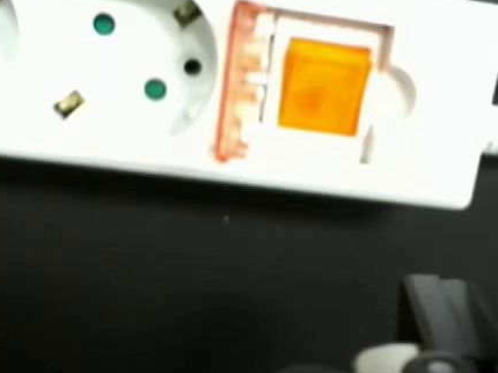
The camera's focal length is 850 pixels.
Operator: How far is the orange switch from where the picture was taken?
Robot: 0.193 m
Operator: What width must the gripper clear to close on the orange switch?
Robot: 0.019 m
